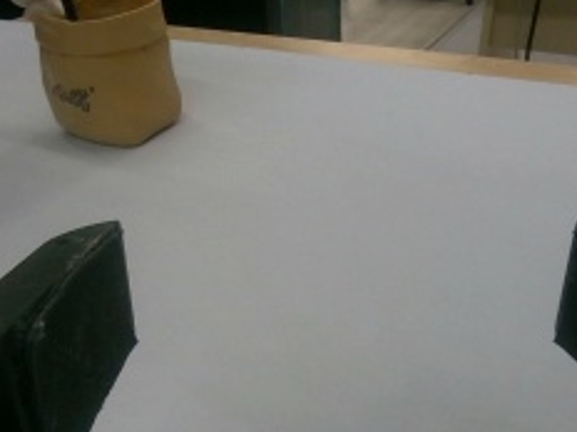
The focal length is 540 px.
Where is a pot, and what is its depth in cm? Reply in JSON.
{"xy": [108, 73], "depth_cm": 31.0}
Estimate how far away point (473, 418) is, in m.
0.173
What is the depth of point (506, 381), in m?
0.184
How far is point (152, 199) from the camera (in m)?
0.290
